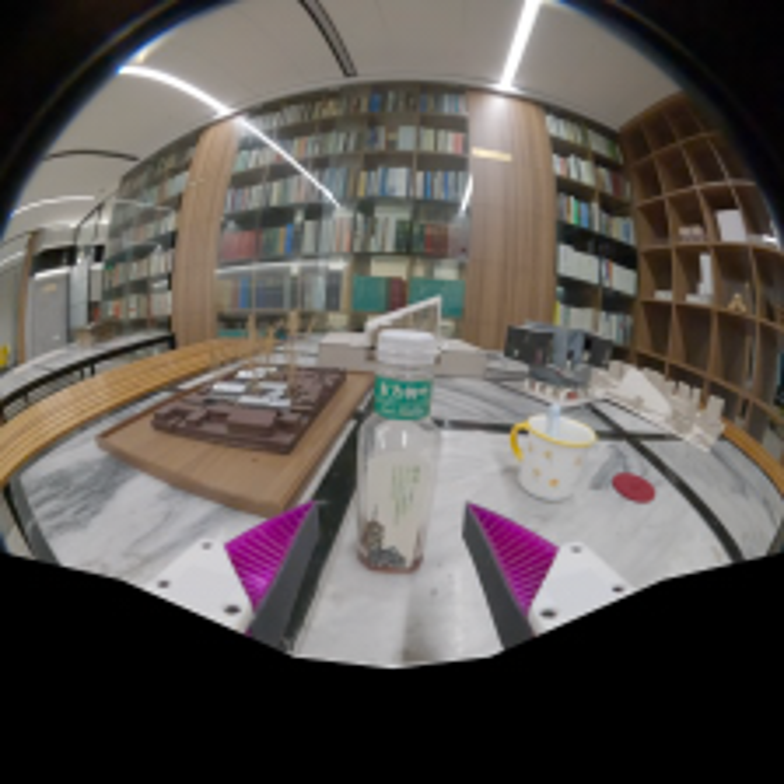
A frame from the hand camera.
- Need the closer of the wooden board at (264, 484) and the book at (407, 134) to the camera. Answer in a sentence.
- Weighing the wooden board at (264, 484) against the book at (407, 134) for camera distance, the nearer is the wooden board.
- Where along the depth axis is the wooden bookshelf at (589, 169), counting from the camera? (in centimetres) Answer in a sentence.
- The wooden bookshelf at (589, 169) is at a depth of 172.7 cm.
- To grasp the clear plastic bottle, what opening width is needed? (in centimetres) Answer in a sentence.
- To grasp the clear plastic bottle, the gripper must open about 5.5 cm.
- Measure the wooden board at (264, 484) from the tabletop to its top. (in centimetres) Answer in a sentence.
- As it sits, the wooden board at (264, 484) is 2.5 cm tall.
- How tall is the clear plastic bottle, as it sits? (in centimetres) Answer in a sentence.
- In this pose, the height of the clear plastic bottle is 20.3 cm.
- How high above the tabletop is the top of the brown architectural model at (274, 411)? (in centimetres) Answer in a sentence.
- Measured up from the tabletop, the highest point of the brown architectural model at (274, 411) is at 5.9 cm.
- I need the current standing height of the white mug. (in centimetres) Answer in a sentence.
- As it sits, the white mug is 9.1 cm tall.
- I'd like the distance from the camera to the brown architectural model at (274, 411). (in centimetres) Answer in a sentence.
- Seen from the camera, the brown architectural model at (274, 411) lies at a depth of 44.6 cm.
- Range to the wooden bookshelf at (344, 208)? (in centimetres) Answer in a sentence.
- The wooden bookshelf at (344, 208) is at a depth of 217.8 cm.
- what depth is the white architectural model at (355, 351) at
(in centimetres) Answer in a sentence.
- The white architectural model at (355, 351) has a depth from the camera of 92.5 cm.
